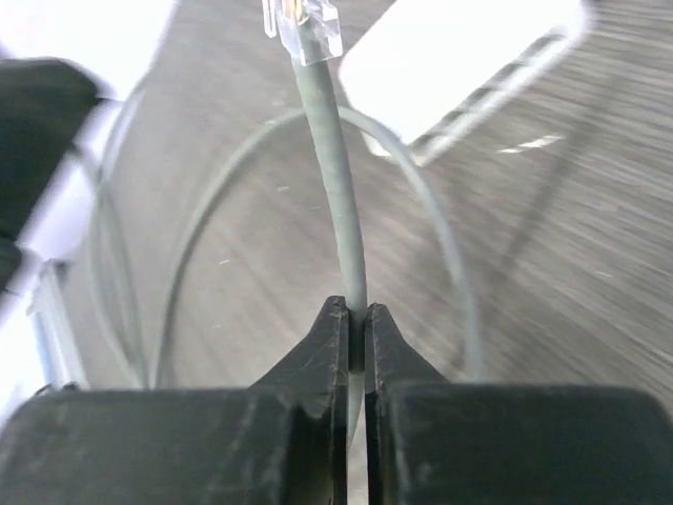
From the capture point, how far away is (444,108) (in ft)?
0.62

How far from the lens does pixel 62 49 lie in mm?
505

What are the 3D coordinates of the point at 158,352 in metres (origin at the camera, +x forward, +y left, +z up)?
(0.374, 0.142, -0.081)

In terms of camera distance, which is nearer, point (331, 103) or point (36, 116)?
point (331, 103)

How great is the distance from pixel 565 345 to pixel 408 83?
129 millimetres

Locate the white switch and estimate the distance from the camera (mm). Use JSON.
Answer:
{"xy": [455, 54], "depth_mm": 188}

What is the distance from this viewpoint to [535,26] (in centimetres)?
16.5

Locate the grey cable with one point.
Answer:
[342, 210]

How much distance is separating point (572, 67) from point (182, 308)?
11.92 inches

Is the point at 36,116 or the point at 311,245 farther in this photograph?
the point at 311,245

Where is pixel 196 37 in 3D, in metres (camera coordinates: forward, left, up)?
(0.422, 0.126, 0.195)

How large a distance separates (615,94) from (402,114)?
85 mm

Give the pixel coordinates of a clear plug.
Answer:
(302,25)

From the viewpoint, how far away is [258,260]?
0.30 meters

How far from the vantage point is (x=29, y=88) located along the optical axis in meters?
0.11

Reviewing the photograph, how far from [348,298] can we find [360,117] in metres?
0.15

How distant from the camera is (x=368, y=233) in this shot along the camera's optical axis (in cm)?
23.7

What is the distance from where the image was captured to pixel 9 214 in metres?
0.13

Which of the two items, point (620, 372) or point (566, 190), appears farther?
point (566, 190)

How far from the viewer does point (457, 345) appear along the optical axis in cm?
19.0
